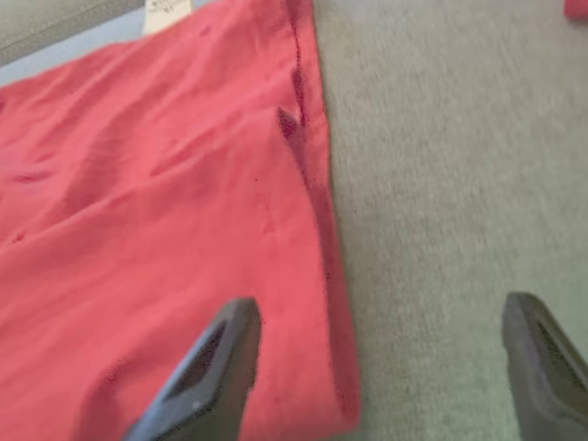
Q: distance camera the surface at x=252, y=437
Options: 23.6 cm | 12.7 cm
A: 12.7 cm
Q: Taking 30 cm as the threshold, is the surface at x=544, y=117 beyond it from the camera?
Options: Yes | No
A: No
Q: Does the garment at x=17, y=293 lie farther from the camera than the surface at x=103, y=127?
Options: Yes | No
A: No
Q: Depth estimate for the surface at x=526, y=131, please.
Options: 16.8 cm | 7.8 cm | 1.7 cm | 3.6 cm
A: 16.8 cm
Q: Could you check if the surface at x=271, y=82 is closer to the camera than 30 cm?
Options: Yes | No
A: Yes
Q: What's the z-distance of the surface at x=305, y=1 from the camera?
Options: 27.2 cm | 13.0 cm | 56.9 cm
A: 27.2 cm
